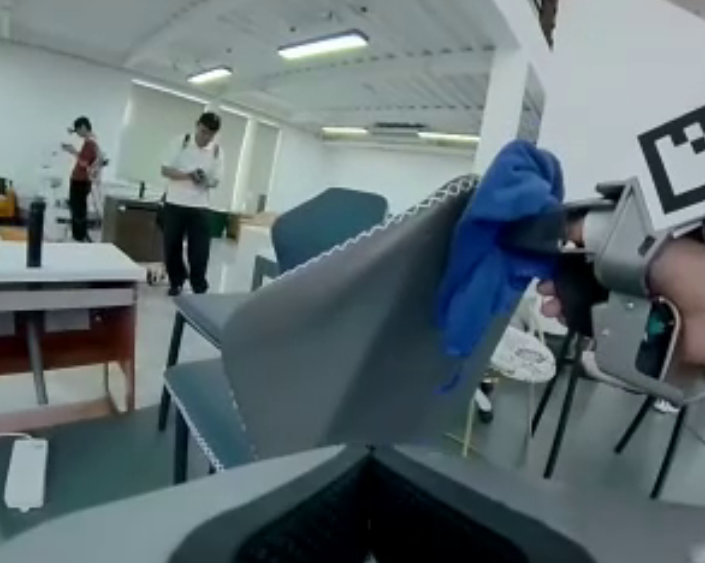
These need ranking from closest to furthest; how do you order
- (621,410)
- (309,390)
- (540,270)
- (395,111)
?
(540,270) → (309,390) → (621,410) → (395,111)

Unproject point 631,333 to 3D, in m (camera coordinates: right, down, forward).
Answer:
(0.158, 0.030, 0.176)

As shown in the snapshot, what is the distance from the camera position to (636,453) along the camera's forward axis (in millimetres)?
1324

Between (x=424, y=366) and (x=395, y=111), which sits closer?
(x=424, y=366)

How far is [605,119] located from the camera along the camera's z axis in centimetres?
287.1

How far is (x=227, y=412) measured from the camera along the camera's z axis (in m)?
0.539

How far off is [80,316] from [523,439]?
1.824 meters

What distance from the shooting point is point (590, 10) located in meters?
2.850

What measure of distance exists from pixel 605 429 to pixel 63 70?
7.231m

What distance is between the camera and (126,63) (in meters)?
4.485

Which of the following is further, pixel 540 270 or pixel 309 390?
pixel 309 390

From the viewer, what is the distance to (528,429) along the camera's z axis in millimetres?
1438

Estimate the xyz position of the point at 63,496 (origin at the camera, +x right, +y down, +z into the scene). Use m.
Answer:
(-0.691, 0.520, 0.667)

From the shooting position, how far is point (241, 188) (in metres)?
5.319

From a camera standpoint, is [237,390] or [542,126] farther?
[542,126]

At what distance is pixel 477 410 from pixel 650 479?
2.666 ft

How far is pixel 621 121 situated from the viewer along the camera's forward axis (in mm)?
2773

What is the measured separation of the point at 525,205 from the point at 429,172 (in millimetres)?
5731

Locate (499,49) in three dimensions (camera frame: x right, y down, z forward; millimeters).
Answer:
(1240, -1968, 2630)

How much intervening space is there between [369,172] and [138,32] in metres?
4.020

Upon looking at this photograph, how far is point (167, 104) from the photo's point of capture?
16.529 feet

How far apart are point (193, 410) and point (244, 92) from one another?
5425 mm

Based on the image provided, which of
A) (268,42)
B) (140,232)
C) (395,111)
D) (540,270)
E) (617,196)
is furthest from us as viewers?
(395,111)
